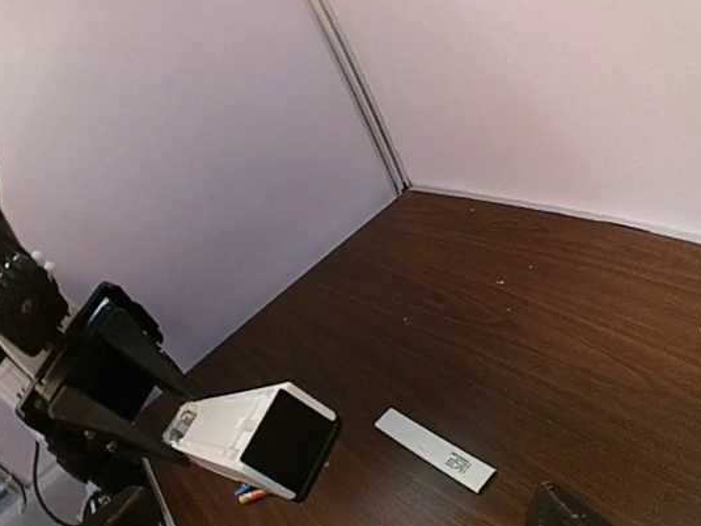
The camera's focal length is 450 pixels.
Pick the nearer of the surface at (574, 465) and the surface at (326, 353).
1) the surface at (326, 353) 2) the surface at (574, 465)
2)

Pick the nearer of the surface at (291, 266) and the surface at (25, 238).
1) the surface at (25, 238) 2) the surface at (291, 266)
1)

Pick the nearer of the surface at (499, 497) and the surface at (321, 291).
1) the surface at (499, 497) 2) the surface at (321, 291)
1)

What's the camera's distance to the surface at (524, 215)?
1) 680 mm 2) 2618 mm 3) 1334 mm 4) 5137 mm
1)

